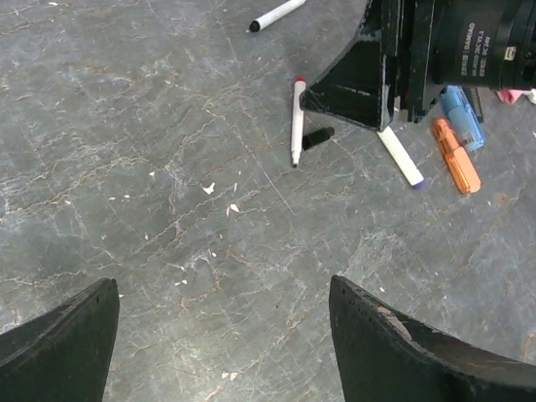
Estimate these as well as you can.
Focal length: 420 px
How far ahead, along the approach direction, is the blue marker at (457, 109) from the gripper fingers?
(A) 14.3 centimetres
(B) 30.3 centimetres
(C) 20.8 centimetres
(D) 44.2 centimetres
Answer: B
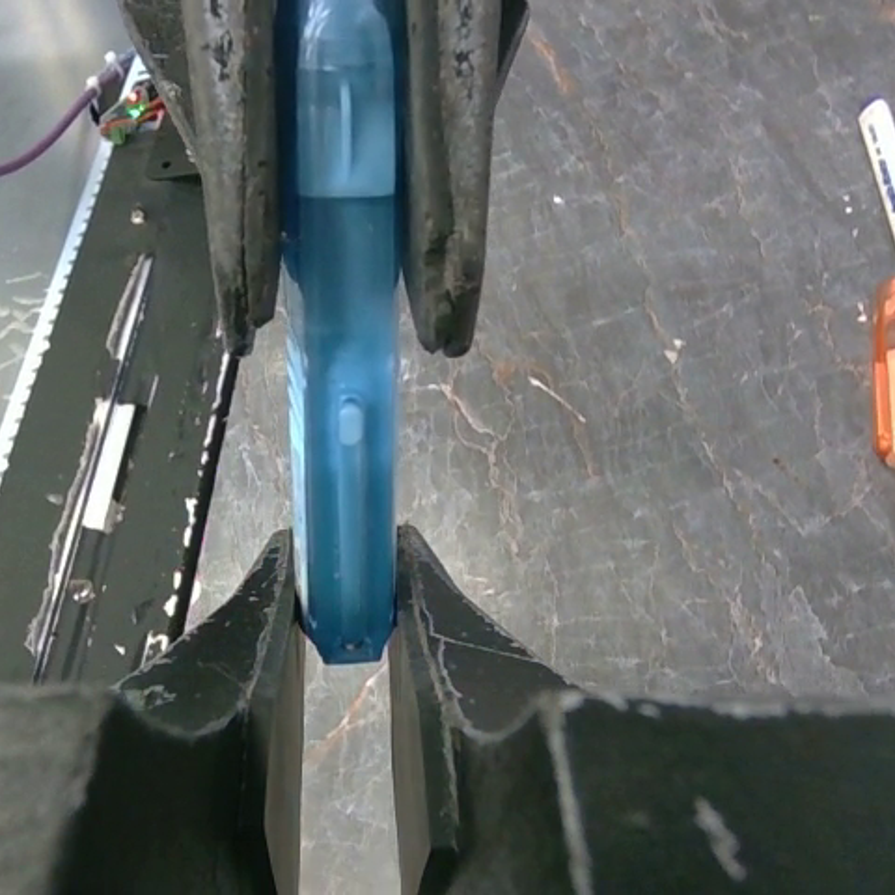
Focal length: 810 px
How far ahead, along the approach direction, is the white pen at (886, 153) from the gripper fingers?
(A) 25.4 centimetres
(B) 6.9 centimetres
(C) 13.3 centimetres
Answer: A
